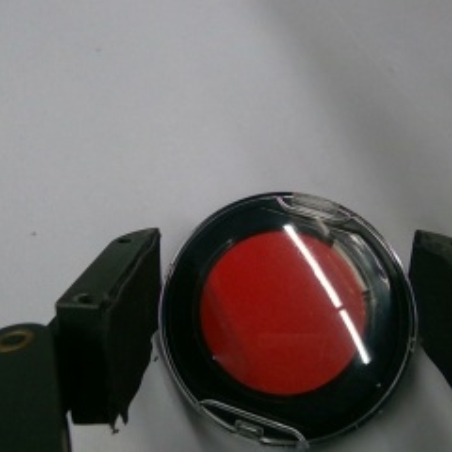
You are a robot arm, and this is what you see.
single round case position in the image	<289, 317>
